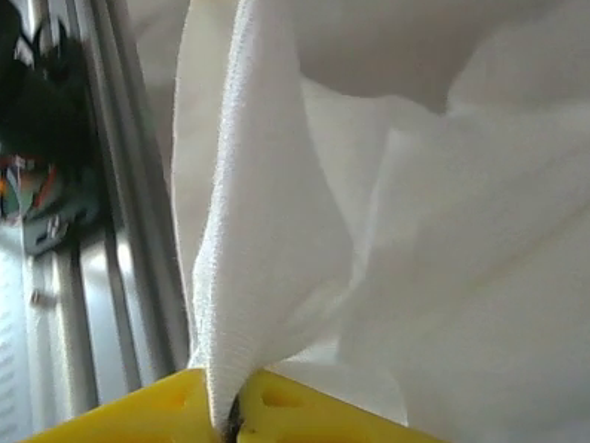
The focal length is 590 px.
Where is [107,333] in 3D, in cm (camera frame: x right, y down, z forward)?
(-11.0, 6.6, 33.7)

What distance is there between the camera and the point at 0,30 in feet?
1.076

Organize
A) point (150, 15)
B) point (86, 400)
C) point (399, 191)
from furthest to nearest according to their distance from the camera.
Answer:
1. point (150, 15)
2. point (86, 400)
3. point (399, 191)

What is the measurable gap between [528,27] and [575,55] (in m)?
0.029

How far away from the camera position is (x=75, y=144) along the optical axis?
0.400m

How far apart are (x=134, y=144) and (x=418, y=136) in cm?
19.5

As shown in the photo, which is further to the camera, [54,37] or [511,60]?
[54,37]

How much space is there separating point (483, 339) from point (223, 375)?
0.640 feet

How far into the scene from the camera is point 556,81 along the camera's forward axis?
29.0cm

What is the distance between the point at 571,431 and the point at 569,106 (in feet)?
0.462

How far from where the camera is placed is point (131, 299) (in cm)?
34.0

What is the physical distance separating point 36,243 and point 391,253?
246 millimetres

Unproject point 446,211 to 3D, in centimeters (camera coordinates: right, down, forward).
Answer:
(6.7, -0.5, 27.6)

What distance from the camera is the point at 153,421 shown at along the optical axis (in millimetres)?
73

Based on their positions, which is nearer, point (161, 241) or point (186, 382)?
point (186, 382)

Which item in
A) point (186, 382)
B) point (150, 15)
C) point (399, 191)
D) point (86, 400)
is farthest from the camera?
point (150, 15)

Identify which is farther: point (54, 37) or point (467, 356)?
point (54, 37)

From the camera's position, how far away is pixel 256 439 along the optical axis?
7.0 centimetres

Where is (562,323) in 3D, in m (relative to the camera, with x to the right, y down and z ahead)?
(0.105, 0.040, 0.249)

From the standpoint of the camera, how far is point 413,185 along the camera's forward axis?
11.42 inches

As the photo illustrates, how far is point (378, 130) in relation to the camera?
1.031 ft

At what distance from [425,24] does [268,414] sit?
0.986 feet

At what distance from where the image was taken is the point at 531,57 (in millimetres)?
300
